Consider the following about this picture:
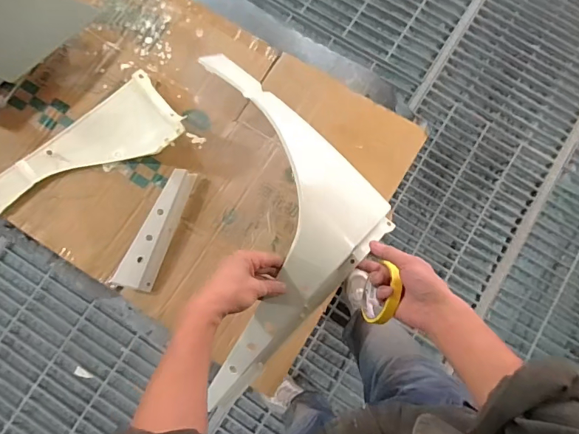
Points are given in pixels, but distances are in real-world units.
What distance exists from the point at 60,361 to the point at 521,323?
152.7cm

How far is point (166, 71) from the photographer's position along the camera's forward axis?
0.902 meters

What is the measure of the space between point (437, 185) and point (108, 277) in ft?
3.706

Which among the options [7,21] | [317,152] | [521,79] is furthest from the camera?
[521,79]

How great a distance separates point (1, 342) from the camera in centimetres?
141.4

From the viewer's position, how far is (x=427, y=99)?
4.986 feet

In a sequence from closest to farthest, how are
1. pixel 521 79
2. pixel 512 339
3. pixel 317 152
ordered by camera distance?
pixel 317 152
pixel 512 339
pixel 521 79

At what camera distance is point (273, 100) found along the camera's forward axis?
0.664 metres

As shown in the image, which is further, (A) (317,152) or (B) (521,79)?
(B) (521,79)

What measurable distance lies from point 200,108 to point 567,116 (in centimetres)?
132.3

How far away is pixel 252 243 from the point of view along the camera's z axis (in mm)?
814

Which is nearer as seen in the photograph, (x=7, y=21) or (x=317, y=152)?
(x=317, y=152)

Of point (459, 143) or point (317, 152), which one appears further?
point (459, 143)

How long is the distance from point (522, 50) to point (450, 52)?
0.854ft

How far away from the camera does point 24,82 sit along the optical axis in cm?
88.3

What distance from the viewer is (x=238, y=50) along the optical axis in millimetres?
890

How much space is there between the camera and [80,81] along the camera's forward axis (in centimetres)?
90.3

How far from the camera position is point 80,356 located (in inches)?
55.68

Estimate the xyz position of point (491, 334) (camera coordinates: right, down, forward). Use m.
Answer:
(0.216, 0.126, 0.456)

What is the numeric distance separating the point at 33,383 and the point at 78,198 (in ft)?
3.027

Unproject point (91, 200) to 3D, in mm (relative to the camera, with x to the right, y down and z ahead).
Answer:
(-390, -33, 839)

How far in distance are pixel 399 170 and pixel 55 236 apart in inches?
26.86

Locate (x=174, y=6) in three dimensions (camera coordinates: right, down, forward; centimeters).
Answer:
(-24.7, -45.4, 91.5)
